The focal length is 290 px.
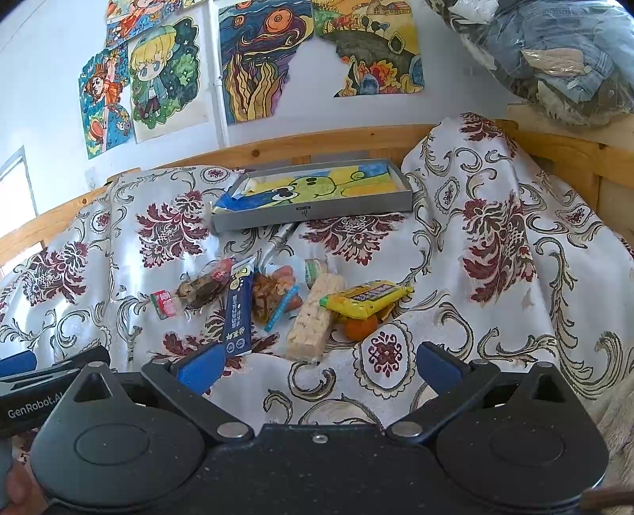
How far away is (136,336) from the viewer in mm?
331

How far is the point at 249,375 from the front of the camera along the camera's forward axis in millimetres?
251

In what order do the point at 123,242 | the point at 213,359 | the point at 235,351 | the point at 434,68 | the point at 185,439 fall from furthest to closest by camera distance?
the point at 434,68
the point at 123,242
the point at 235,351
the point at 213,359
the point at 185,439

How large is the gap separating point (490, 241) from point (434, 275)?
0.281 ft

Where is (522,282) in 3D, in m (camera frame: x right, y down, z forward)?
(0.187, 0.009, 0.229)

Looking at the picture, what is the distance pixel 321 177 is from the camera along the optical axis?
0.670 metres

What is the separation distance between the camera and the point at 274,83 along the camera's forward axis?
645mm

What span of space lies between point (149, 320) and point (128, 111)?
2.401ft

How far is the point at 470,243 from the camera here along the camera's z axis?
33.9cm

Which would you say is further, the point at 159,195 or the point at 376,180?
the point at 376,180

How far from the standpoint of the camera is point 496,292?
0.894 feet

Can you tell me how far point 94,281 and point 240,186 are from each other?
0.382 metres

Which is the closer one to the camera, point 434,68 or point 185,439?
point 185,439

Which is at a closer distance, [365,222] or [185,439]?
[185,439]

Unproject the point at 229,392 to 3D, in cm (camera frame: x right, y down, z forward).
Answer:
(-8.2, 10.7, 24.2)

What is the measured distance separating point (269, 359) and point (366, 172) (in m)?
0.522

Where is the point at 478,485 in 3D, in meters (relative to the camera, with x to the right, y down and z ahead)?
(0.028, 0.037, 0.036)

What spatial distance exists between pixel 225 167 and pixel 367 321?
57.7 cm

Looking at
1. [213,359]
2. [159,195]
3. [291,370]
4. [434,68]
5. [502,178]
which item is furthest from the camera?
[434,68]

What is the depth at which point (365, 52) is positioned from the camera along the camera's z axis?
1.944ft

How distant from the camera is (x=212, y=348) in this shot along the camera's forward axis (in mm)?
114

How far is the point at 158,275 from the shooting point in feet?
1.434

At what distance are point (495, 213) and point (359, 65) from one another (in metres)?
0.539
